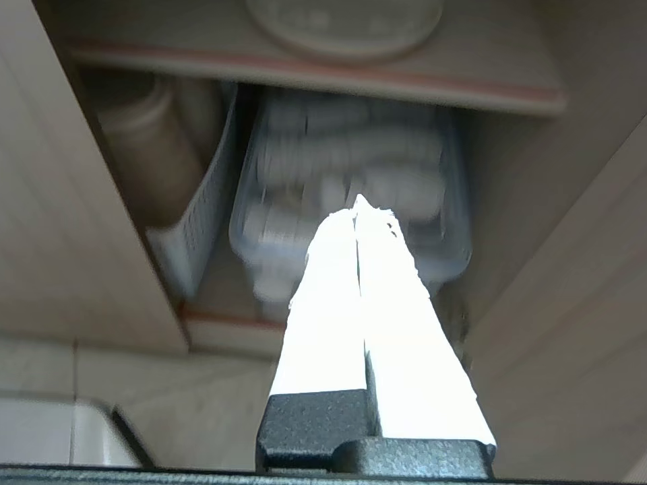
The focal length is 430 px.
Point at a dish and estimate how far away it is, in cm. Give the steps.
Pixel: (345, 23)
Opposite edges: (263, 31), (433, 31)
Size in the image = 433 - 263 = 170 px
Actual size: about 16.7 cm
Distance = focal length * actual size / size in the image = 430 * 16.7 / 170 = 42.2 cm
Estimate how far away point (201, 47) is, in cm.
40.9
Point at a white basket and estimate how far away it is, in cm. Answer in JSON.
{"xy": [189, 222], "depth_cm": 59.4}
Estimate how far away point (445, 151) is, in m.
0.657
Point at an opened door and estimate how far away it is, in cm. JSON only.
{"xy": [627, 270], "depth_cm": 30.4}
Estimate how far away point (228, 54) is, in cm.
40.7
